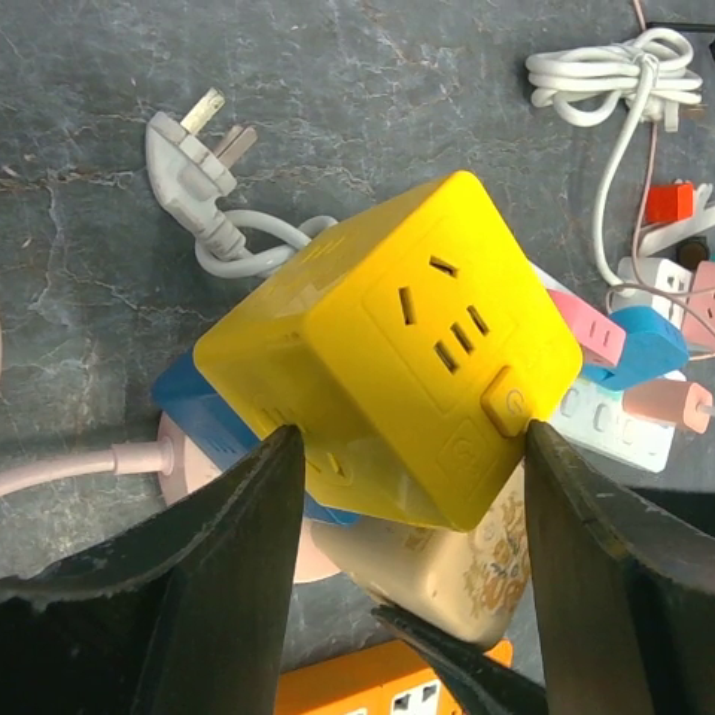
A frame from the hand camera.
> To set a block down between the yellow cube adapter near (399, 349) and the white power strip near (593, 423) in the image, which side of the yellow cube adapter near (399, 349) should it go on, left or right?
Right
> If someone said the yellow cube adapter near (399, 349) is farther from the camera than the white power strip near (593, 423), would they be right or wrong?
Wrong
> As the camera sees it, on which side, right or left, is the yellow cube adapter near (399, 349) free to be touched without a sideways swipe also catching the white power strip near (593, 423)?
Left
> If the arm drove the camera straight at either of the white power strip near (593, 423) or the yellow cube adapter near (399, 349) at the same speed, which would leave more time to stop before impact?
The white power strip
